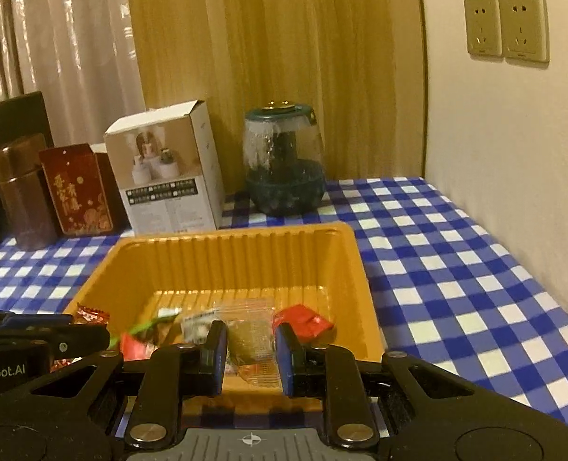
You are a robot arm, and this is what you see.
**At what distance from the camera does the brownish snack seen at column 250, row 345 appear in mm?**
Its depth is about 132 millimetres.

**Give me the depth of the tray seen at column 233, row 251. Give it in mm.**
It's about 381 millimetres away.

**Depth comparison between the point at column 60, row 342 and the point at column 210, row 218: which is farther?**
The point at column 210, row 218, I'd say.

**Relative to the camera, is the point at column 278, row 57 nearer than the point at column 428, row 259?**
No.

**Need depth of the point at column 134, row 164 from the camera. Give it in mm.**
Around 458 millimetres.

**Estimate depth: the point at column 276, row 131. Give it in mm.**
About 472 millimetres from the camera.

